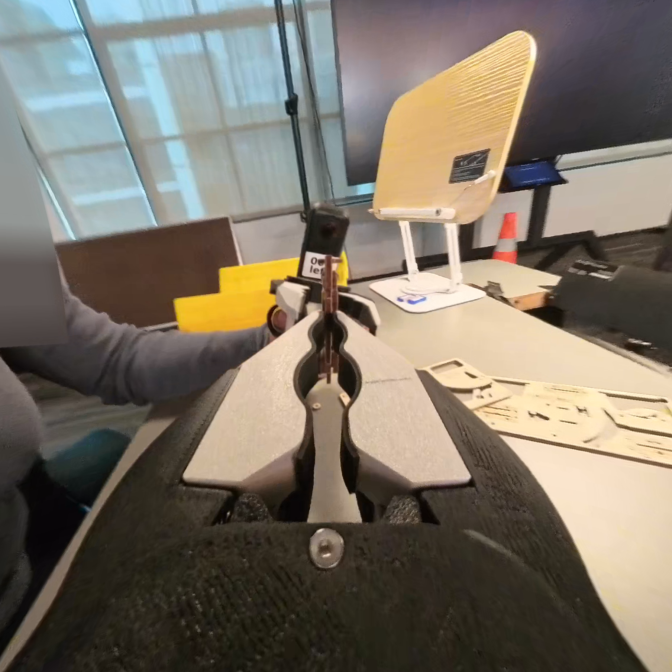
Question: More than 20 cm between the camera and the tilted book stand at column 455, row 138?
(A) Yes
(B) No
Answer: (A) Yes

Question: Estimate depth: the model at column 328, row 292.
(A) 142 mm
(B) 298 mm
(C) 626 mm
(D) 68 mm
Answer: (A) 142 mm

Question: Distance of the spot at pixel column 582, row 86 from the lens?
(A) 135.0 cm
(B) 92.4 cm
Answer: (A) 135.0 cm

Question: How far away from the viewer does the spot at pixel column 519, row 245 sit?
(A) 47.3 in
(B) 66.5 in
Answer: (B) 66.5 in

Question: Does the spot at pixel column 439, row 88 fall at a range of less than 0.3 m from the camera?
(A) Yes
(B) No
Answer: (B) No

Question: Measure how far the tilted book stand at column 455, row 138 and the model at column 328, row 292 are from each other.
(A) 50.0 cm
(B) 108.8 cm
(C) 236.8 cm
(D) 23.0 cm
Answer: (A) 50.0 cm

